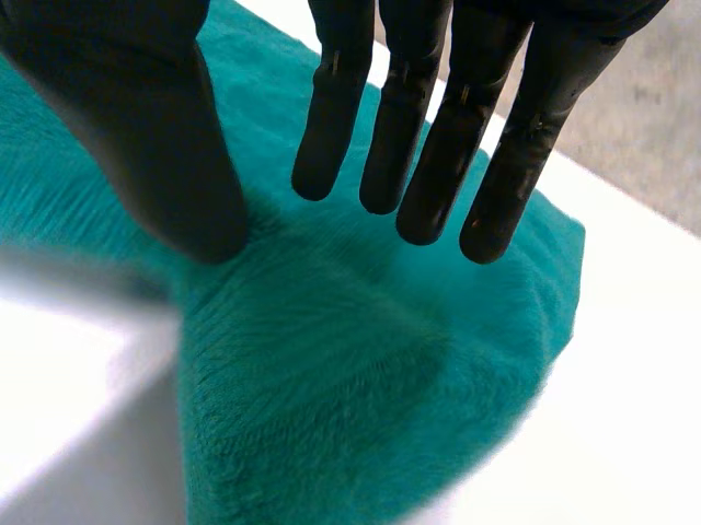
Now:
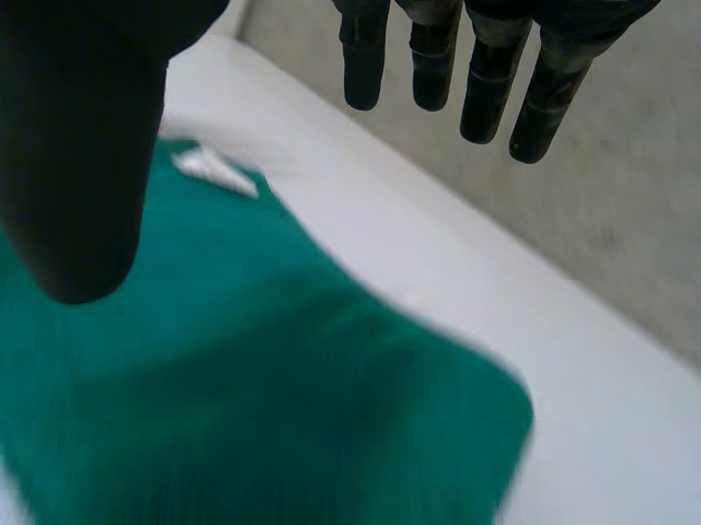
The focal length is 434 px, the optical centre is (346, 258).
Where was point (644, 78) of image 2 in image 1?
out of view
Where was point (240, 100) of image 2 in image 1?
out of view
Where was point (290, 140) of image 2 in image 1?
out of view
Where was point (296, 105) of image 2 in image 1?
out of view
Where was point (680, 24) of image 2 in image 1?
out of view
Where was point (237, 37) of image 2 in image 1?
out of view
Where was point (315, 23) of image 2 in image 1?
out of view
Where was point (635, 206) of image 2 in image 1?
out of view
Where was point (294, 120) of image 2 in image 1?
out of view
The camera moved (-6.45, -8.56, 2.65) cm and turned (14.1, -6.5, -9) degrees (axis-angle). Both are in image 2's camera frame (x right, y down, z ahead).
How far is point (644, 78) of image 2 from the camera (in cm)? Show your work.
In image 1: out of view, so can't triangulate
Depth by eye ≈ 51.7 cm
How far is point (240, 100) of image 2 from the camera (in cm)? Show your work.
In image 1: out of view, so can't triangulate
Depth by eye ≈ 57.8 cm
